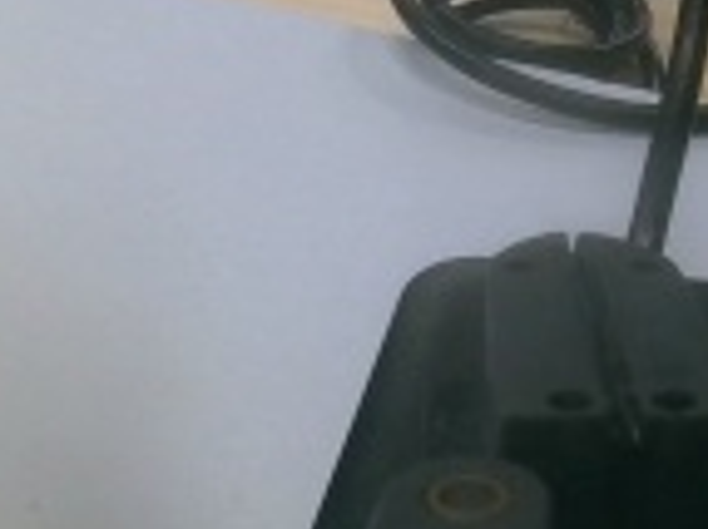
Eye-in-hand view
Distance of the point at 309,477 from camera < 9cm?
no
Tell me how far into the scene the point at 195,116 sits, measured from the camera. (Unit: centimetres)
The point at 195,116 sits about 30cm away.
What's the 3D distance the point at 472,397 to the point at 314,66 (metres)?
0.23m or so.
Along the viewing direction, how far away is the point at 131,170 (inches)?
11in or so.
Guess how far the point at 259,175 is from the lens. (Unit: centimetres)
27cm from the camera.
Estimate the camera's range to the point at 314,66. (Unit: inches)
Approximately 12in.
